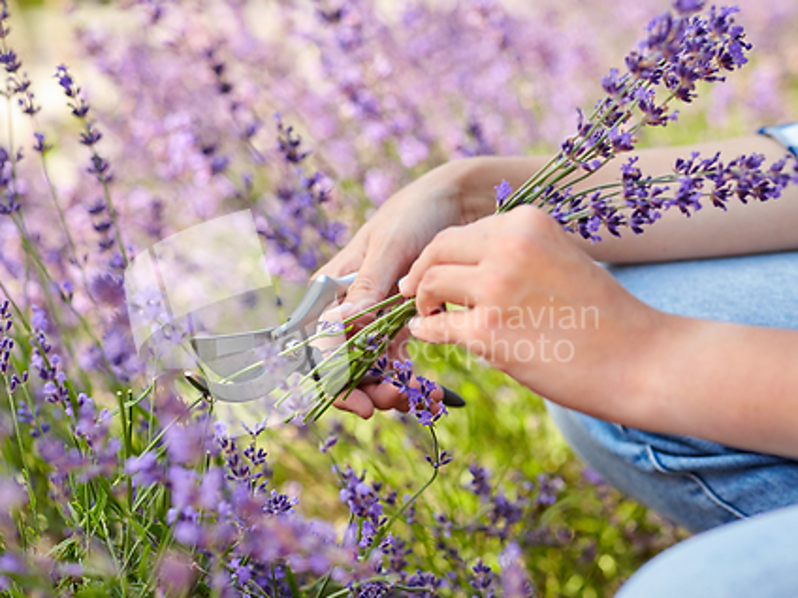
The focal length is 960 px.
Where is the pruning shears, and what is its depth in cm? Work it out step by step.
Pixel: (270, 343)
Edge pixels: (187, 375), (456, 393)
Apparent size = √((456 − 187)² + (393 − 375)²) = 270 px
True size ≈ 17.5 cm
Distance = focal length × true size ÷ apparent size = 960 × 17.5 ÷ 270 = 62.2 cm
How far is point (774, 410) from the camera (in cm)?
52.4
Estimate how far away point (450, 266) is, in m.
0.523
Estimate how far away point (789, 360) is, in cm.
52.2
